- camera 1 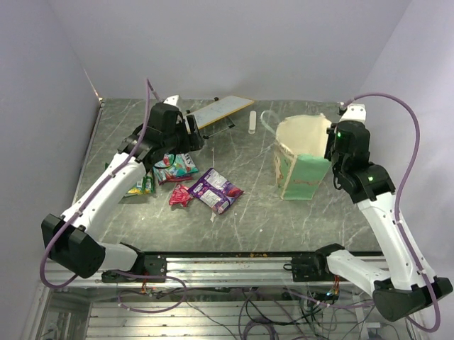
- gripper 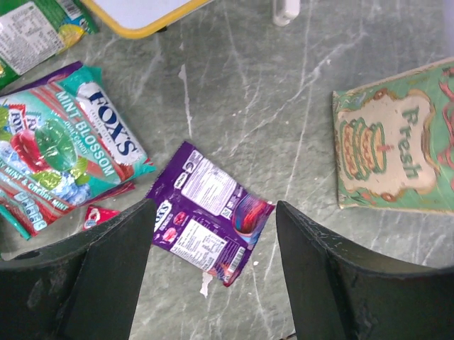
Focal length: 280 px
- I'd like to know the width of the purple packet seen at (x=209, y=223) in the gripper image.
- 16.3 centimetres
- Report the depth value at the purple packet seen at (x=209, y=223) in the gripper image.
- 37.1 centimetres
